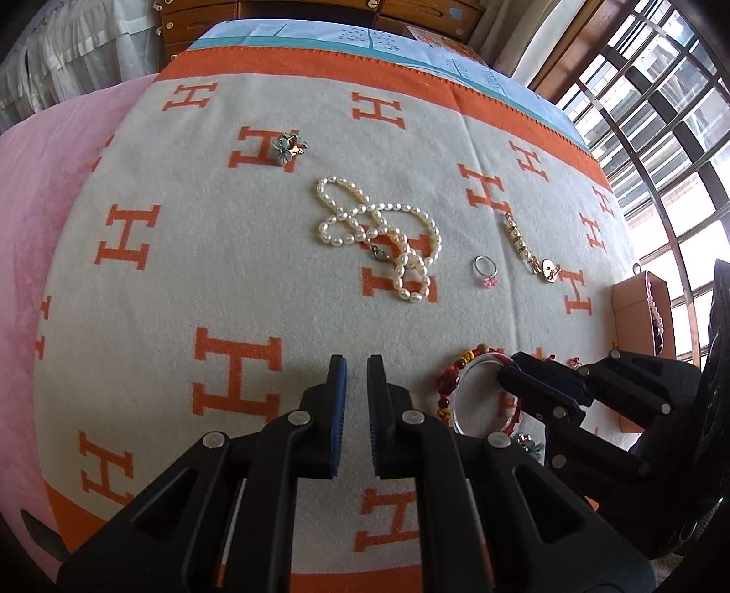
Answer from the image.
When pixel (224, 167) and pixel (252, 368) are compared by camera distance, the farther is pixel (224, 167).
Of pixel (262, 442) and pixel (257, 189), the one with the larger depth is pixel (257, 189).
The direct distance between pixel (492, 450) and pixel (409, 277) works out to 4.4 in.
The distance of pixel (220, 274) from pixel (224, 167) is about 3.0 in.
